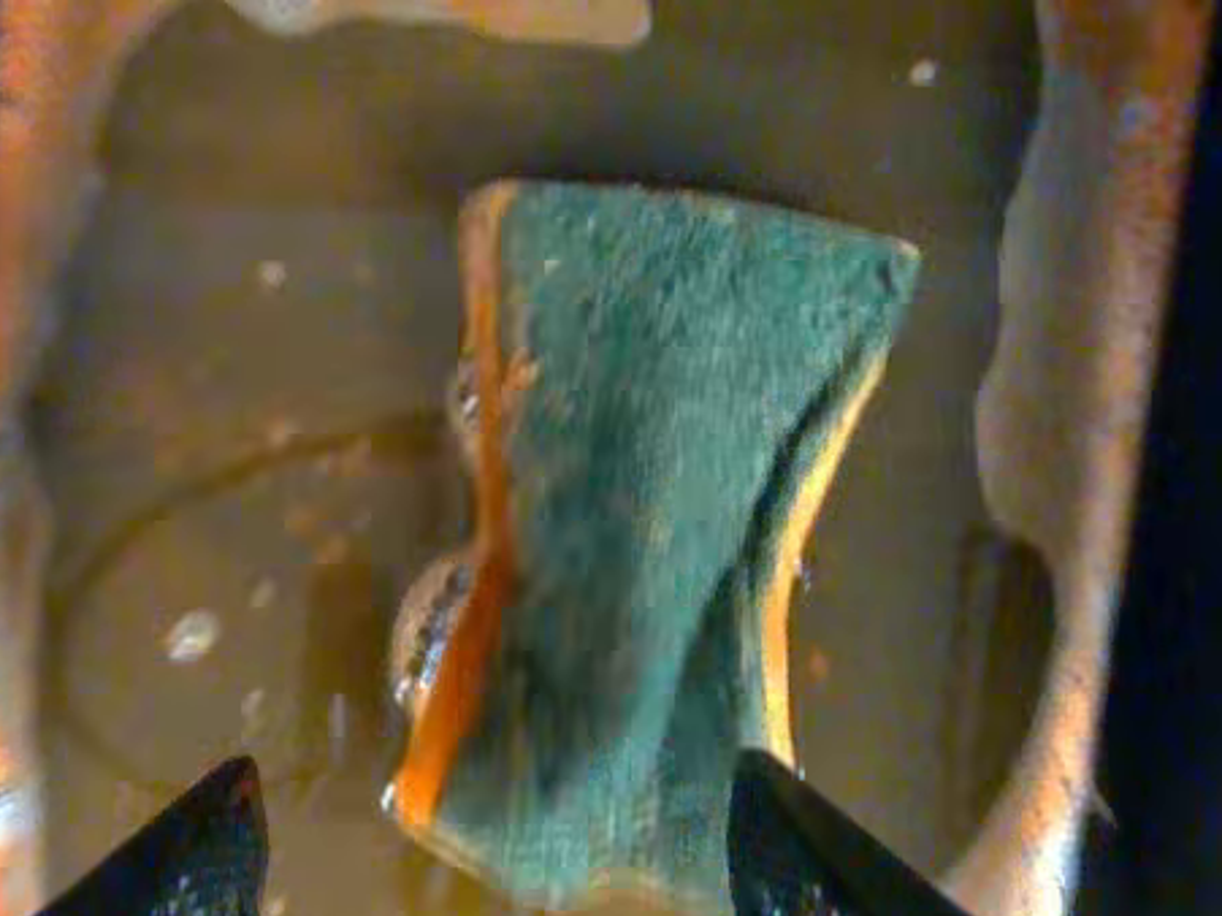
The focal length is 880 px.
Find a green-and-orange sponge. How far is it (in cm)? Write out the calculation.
Location: (651, 543)
Endpoints: (579, 904), (697, 193)
Apparent span = sqrt((697 - 579)**2 + (904 - 193)**2) = 721 px
Actual span ~ 10.2 cm
Depth = focal length * actual span / apparent span = 880 * 10.2 / 721 = 12.4 cm
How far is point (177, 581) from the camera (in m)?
0.137
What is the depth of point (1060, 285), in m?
0.134
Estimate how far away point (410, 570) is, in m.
0.137
